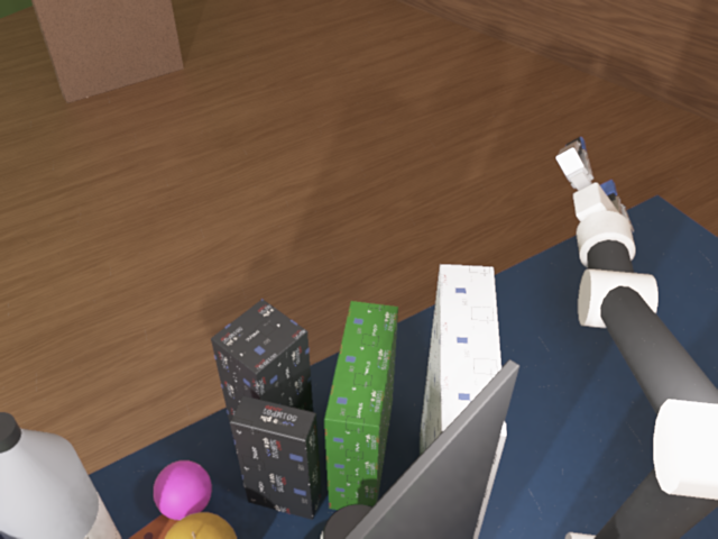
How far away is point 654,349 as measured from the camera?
56.8cm

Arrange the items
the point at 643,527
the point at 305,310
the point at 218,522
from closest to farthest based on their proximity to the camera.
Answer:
1. the point at 643,527
2. the point at 218,522
3. the point at 305,310

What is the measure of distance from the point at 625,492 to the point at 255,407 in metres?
0.474

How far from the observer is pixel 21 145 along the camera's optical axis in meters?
2.513

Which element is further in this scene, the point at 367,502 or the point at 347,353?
the point at 367,502

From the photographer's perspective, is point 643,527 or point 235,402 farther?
point 235,402

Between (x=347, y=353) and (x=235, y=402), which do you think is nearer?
(x=347, y=353)

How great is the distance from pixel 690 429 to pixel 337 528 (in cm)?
42.0

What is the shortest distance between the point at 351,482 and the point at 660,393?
41.1 centimetres

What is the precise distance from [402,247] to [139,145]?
1016 mm

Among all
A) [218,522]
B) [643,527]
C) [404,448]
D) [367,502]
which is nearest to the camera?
[643,527]

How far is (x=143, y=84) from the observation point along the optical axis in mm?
2784

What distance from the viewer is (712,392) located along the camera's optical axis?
0.491 meters

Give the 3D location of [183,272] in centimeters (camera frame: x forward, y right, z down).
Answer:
(209.4, -50.3, 0.8)

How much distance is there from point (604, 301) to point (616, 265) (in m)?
0.060

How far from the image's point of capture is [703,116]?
2.641 metres

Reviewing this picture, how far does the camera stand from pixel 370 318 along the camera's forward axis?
837mm

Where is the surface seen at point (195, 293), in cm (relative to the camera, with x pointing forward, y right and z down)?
(203.7, -45.5, 6.7)

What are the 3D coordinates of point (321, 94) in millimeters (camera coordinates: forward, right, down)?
(2740, -141, -654)

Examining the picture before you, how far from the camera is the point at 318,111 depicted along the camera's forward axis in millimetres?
2662

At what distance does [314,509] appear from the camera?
872 mm

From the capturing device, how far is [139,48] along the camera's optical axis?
2.710 metres

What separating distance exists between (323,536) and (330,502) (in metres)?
0.127
